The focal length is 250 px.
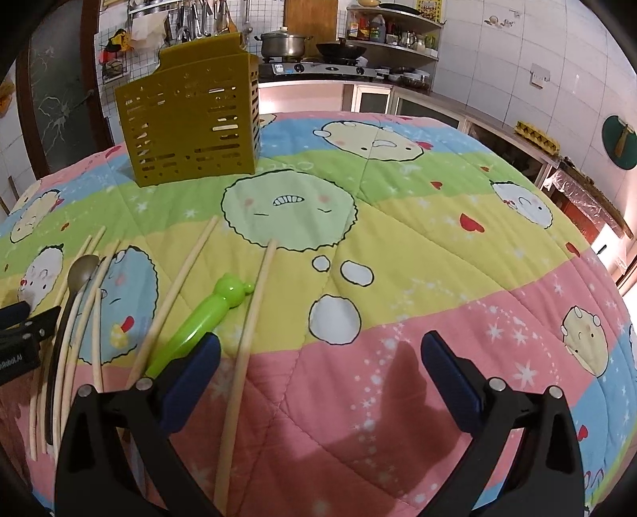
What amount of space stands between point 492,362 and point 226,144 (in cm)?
28.9

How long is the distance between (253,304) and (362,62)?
1.876 meters

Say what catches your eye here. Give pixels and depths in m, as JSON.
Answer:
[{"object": "green utensil handle", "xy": [207, 314], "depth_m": 0.122}, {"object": "lone chopstick", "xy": [247, 330], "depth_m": 0.125}, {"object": "quilt-covered table", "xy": [418, 223], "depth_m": 0.193}, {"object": "yellow slotted utensil holder", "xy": [191, 123], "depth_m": 0.192}]

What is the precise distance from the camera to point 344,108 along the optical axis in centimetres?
125.6

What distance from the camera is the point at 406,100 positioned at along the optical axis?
122.6cm

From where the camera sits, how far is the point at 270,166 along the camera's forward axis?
25.0cm

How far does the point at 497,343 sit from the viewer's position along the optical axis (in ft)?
0.394

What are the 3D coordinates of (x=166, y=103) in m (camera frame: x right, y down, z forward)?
(-0.151, -0.155, 0.169)

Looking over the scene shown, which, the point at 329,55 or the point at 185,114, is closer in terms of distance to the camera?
the point at 185,114

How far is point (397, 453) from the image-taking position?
8.4 centimetres

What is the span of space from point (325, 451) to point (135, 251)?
0.190 meters

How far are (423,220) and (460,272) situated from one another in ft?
0.189

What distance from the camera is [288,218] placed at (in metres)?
0.189

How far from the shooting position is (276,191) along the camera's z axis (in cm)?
21.1

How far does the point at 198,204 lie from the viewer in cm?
19.6

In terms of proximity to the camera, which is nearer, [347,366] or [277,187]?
[347,366]

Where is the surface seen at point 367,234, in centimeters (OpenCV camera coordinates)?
(3.6, -2.0, 18.3)

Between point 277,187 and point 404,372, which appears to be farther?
point 277,187
